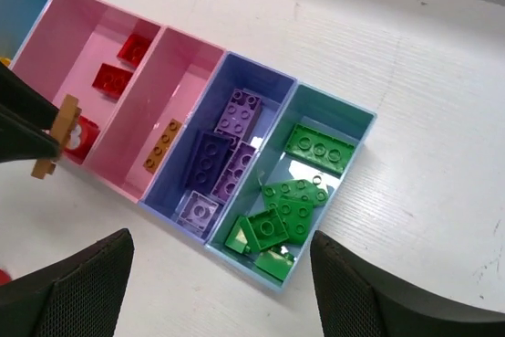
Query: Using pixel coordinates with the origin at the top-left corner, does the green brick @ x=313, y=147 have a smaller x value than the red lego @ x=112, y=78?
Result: No
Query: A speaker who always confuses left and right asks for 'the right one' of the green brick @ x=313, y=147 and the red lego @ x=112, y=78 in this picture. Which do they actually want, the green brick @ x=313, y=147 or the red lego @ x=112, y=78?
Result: The red lego
